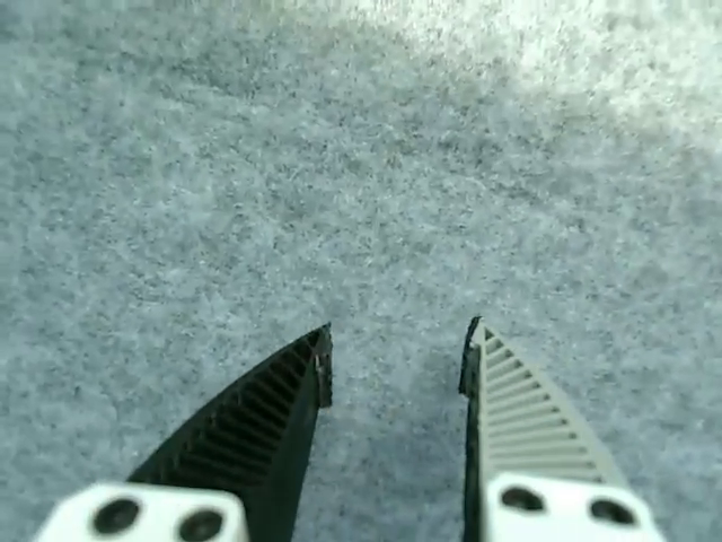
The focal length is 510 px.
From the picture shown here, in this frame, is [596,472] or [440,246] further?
[440,246]

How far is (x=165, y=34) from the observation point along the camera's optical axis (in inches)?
5.02

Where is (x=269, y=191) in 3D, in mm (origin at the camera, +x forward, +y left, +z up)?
(134, 24, 21)

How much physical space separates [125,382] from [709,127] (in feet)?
0.56

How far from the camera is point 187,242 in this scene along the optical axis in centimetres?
13.7

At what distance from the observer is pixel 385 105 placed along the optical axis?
0.13m

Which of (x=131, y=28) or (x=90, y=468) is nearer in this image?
(x=131, y=28)

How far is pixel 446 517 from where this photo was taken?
0.492 feet

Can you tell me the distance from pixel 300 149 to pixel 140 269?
2.13 inches

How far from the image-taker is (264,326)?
0.461 feet

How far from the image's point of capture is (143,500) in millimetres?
73

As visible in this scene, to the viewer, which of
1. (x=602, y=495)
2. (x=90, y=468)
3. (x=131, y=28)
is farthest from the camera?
(x=90, y=468)

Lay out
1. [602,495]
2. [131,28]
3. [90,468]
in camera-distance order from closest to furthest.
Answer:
1. [602,495]
2. [131,28]
3. [90,468]

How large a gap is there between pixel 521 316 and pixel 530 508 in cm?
7.1

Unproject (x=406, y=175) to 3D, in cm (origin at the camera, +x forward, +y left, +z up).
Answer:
(13.3, -1.2, 2.5)

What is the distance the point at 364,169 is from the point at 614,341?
0.08 metres

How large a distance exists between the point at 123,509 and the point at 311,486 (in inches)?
3.24

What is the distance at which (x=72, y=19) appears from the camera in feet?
0.42

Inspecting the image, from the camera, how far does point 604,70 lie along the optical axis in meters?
0.13

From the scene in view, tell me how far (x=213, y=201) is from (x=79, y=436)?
79 mm

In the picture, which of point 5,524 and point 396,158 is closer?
point 396,158

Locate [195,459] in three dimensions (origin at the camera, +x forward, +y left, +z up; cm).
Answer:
(8.6, 2.8, -3.1)

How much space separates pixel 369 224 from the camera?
13.5 centimetres
